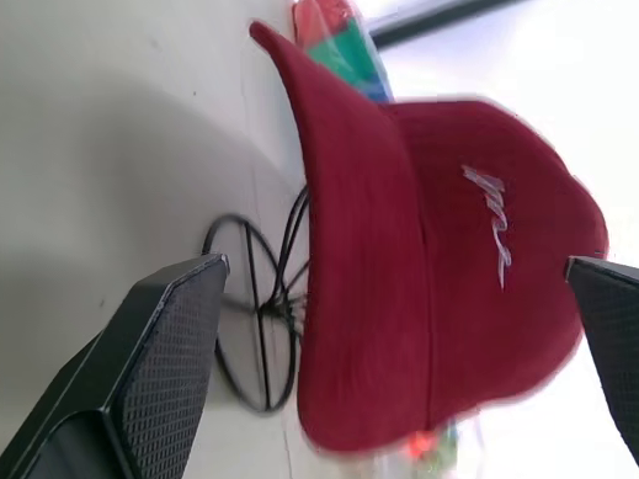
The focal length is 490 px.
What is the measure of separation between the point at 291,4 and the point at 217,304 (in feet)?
2.024

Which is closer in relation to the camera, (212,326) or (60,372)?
(60,372)

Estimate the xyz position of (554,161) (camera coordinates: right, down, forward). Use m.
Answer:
(0.103, -0.034, 0.213)

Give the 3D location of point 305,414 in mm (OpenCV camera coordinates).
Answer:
(-3, 45, 124)

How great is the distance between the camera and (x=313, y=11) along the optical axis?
514 millimetres

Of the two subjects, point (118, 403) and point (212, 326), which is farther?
point (212, 326)

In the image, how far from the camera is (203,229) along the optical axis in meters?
0.226

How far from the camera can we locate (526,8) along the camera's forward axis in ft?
2.711

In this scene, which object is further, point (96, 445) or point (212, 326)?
point (212, 326)

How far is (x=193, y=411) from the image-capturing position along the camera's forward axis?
82mm

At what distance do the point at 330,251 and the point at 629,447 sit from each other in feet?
0.235

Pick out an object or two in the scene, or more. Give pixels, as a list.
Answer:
- hat stand (259, 320)

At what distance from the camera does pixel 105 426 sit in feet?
0.188

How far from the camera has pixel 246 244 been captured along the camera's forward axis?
0.269m

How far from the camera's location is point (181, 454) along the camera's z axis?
7.5 centimetres

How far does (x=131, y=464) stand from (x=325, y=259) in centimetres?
7.0

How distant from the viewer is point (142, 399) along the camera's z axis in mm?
63
